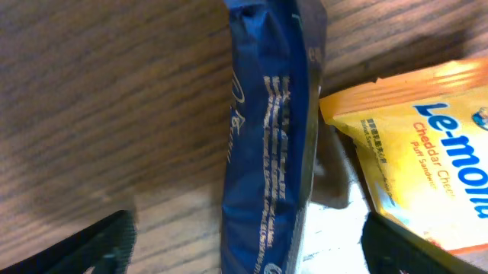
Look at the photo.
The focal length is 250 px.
(1) Suppose the yellow cheese packet at <412, 116> and the dark blue snack packet at <277, 26> trade spots. Would the yellow cheese packet at <412, 116> then be the one farther left in the image?
Solution: yes
(2) If the picture were mirrored top-to-bottom, would the yellow cheese packet at <412, 116> then sit nearer the top edge than the dark blue snack packet at <277, 26>?
Solution: yes
(3) To close up the packing gap between the gripper and the yellow cheese packet at <412, 116>, which direction should the yellow cheese packet at <412, 116> be pushed, as seen from the camera, left or right?
Solution: left
